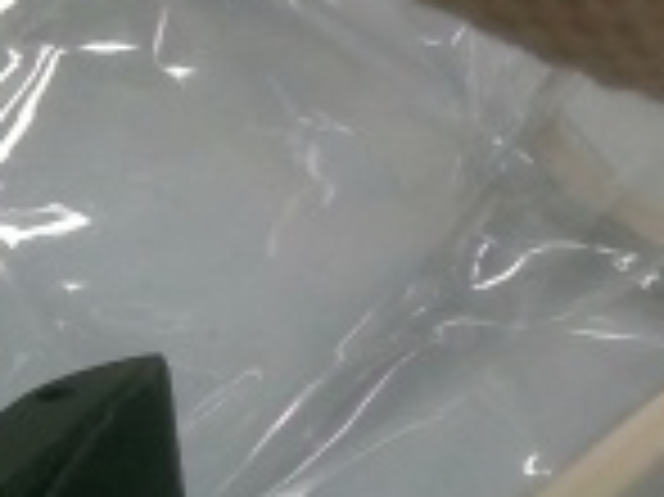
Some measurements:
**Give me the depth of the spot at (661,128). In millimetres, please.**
224 mm

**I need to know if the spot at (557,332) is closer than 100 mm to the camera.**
No

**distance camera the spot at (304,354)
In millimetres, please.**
178 mm

